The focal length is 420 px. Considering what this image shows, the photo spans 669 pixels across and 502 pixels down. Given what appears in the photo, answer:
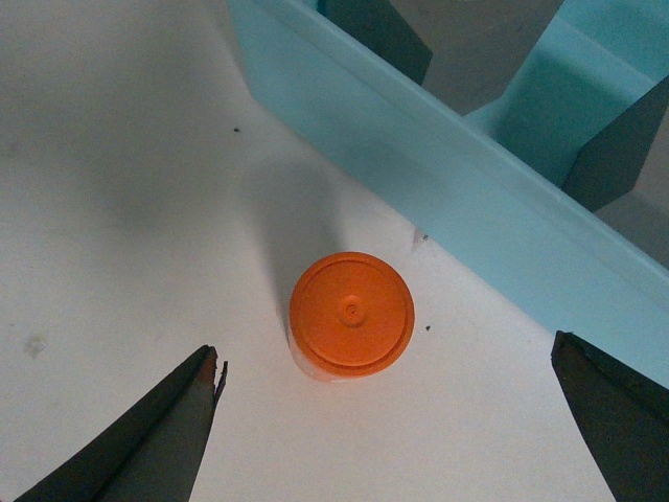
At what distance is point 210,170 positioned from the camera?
24.7cm

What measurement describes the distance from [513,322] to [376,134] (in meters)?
0.13

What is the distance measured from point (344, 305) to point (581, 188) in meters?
0.17

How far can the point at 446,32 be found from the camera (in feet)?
0.64

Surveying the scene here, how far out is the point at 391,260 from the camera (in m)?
0.24

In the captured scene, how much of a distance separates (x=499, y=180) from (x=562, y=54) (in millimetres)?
216

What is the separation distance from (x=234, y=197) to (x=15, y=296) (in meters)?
0.12

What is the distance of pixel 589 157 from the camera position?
25.3 centimetres

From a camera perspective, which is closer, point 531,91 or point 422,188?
point 422,188

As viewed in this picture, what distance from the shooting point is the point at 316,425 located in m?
0.21

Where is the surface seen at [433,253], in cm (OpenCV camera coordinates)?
(5.8, -0.1, 24.8)

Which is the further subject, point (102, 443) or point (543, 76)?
point (543, 76)

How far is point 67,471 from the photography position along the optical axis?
0.224 feet

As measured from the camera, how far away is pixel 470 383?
227 millimetres

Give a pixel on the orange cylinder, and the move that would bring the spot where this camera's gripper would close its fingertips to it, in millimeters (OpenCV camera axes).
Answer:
(350, 315), offset (-2, -1, 51)

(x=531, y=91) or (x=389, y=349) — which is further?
(x=531, y=91)

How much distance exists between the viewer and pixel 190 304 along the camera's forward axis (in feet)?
0.72

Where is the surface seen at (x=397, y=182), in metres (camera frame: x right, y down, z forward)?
(0.033, -0.039, 0.220)
